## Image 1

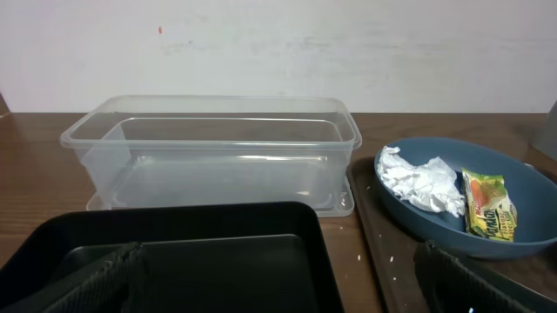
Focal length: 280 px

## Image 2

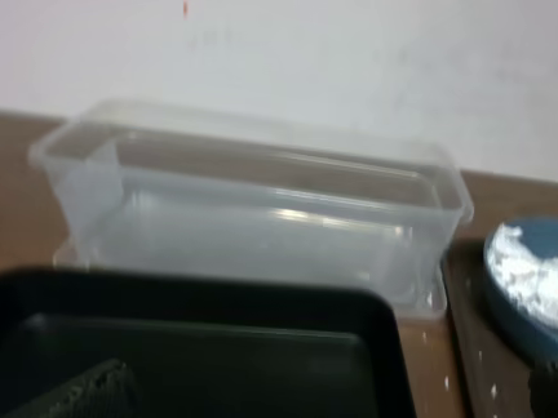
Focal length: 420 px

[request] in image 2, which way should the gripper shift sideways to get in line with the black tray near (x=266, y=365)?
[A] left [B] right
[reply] [A]
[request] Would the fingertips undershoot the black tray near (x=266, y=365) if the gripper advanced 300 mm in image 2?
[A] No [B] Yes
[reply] [A]
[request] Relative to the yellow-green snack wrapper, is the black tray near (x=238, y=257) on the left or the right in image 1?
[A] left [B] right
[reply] [A]
